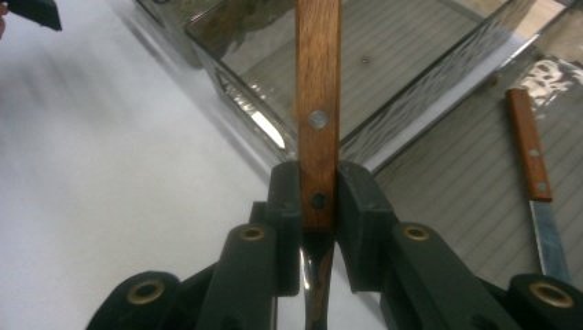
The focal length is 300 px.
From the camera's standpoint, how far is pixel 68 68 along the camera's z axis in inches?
12.73

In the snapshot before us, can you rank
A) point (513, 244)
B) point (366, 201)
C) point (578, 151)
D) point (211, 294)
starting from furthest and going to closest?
point (578, 151), point (513, 244), point (366, 201), point (211, 294)

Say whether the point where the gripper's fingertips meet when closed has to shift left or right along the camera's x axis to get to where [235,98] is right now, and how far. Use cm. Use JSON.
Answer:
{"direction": "left", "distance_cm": 5.4}

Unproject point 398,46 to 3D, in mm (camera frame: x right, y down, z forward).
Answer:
(106, -117, 294)

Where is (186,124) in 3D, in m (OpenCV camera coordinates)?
(-0.098, -0.038, 0.278)

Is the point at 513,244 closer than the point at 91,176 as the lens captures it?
Yes

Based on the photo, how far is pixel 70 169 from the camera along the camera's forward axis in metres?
0.268

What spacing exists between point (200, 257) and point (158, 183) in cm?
7.6

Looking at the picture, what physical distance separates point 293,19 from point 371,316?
0.877 ft

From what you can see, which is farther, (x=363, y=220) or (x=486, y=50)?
(x=486, y=50)

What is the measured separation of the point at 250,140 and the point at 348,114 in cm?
8.9

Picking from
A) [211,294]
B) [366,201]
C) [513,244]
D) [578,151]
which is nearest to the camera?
[211,294]

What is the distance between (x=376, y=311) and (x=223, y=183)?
0.489ft

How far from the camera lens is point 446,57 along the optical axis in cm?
19.1

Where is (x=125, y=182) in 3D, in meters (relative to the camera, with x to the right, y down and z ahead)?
(-0.143, 0.015, 0.258)

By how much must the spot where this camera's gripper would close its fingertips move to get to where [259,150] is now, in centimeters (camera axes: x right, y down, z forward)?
(-3.6, -1.9, 14.7)

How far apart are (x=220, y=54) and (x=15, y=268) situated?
23.8 centimetres

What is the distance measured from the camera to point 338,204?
8.7 cm

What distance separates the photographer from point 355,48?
0.973 feet

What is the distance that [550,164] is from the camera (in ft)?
0.758

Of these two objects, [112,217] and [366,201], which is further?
[112,217]

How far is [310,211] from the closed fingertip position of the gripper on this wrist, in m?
0.025

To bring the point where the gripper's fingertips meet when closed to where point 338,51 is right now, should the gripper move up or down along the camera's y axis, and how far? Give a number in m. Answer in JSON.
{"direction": "up", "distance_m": 0.037}

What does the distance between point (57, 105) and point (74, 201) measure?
0.383ft

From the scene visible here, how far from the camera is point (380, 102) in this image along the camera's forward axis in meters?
0.266

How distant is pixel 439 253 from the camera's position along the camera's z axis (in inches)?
2.39

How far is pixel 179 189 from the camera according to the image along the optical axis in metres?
0.251
